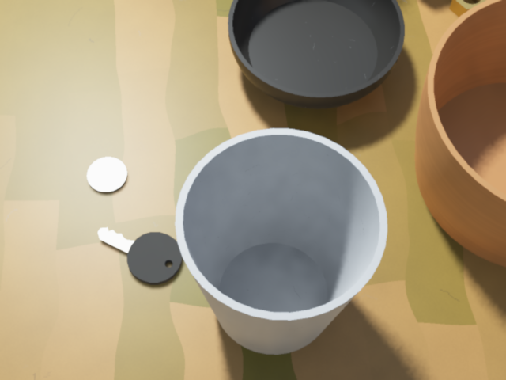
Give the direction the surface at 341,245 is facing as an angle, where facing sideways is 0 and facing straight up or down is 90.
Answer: 9 degrees
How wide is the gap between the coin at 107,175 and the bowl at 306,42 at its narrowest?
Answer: 8.1 centimeters
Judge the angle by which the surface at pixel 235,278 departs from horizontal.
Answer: 0 degrees
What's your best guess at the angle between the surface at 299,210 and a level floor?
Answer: 81 degrees
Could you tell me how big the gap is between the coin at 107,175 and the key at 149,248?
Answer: 2.1 centimeters
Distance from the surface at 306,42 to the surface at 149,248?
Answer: 15.3 centimeters
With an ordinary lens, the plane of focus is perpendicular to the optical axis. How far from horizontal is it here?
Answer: 28 degrees
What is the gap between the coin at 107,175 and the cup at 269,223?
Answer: 6.9 centimeters
